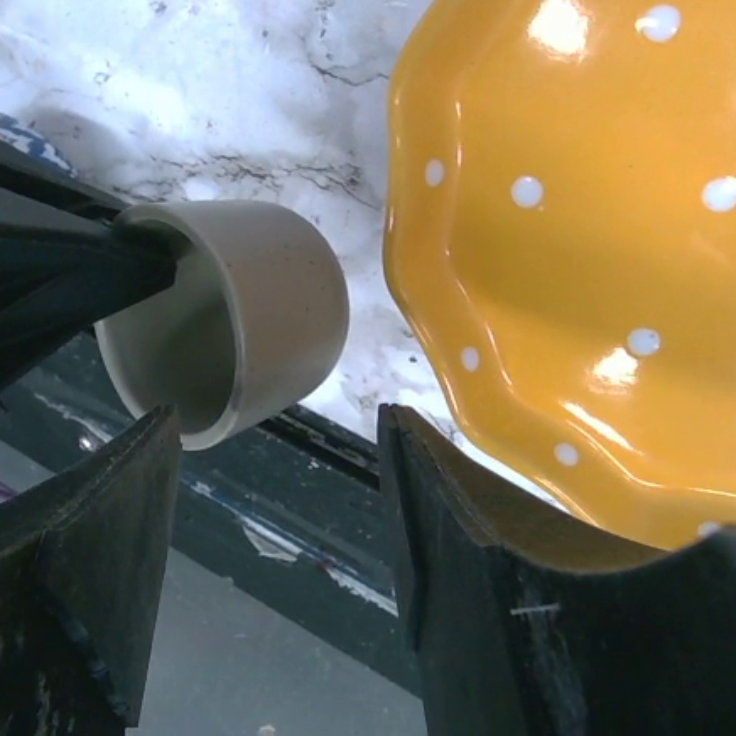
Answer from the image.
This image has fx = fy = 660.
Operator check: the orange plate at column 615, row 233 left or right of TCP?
right
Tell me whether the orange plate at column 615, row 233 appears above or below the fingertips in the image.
above
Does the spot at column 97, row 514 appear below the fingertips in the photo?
yes
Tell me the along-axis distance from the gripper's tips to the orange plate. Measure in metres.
0.047
